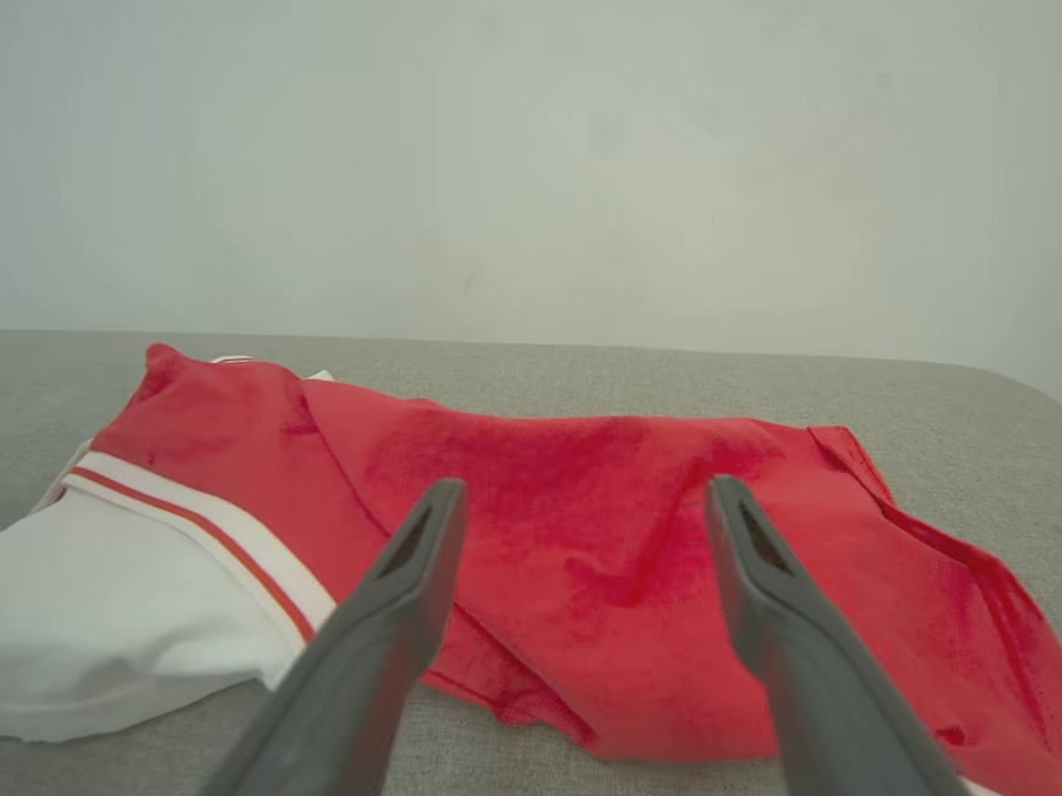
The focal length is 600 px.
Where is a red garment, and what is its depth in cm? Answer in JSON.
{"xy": [585, 649], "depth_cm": 18.7}
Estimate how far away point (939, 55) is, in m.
0.524
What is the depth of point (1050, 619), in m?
0.245
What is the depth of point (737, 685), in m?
0.183
